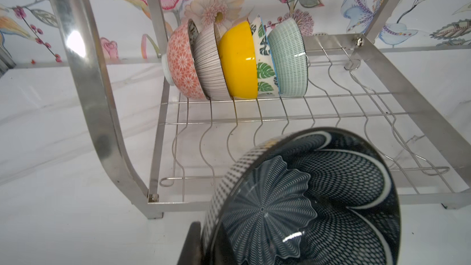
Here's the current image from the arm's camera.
width across the yellow bowl at <235, 46>: 45 mm.
depth to the yellow bowl at <235, 46>: 255 mm.
the dark patterned bowl at <304, 207> distance from viewpoint: 125 mm.
